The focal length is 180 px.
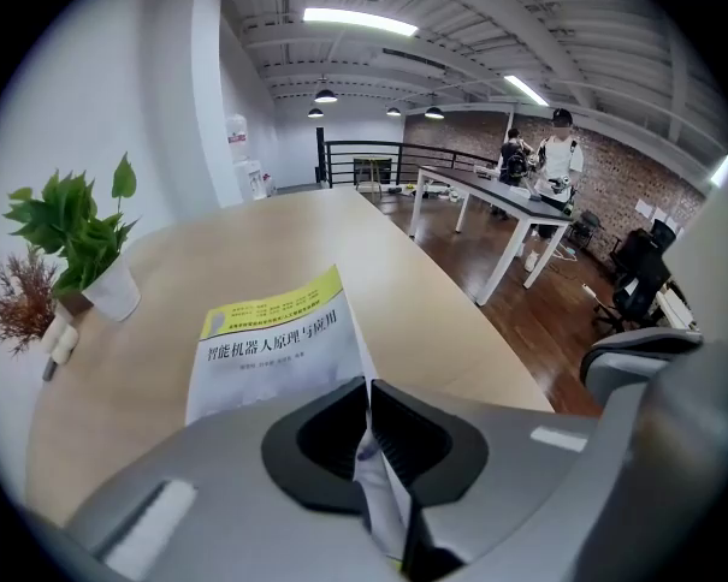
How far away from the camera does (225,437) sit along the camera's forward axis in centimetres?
10.1

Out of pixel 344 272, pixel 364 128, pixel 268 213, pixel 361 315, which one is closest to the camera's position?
pixel 361 315

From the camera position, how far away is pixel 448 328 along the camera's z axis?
201 millimetres

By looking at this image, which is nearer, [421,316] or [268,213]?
[421,316]

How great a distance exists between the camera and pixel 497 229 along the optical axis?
237.0 centimetres

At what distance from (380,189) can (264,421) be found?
353.8 centimetres

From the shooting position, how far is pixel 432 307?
22.5 cm

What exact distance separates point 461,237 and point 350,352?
234.4 cm

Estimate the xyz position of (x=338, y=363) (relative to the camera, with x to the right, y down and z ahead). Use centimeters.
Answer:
(-2.3, 6.8, 16.0)

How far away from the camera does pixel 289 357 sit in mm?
161

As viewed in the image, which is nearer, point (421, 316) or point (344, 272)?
point (421, 316)

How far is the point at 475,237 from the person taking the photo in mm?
2069

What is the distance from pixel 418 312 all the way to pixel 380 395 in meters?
0.145

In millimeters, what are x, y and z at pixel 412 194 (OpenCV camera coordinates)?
(981, -1989, 3381)

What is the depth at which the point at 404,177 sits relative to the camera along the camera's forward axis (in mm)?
3936

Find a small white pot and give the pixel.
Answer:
(114,294)

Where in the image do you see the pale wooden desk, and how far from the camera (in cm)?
[319, 247], 32.0 cm

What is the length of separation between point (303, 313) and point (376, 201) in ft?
10.310

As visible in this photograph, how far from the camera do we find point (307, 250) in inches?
12.21
